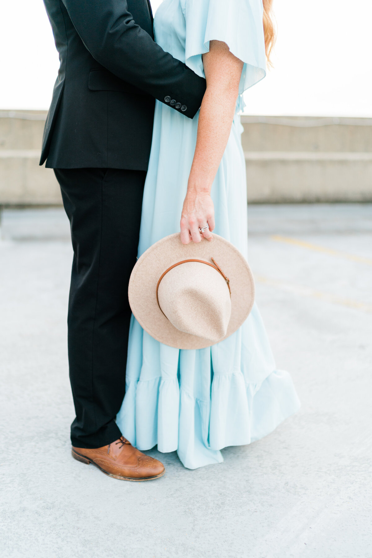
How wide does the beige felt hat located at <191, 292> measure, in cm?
About 34.7 cm across.
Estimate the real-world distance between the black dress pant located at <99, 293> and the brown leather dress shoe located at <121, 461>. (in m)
Around 0.506 m.
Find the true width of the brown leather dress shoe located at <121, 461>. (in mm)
Approximately 118 mm.
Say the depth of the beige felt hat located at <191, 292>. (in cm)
Maybe 201.5 cm.
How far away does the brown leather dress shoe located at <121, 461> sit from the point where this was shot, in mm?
It's 2229 mm away.
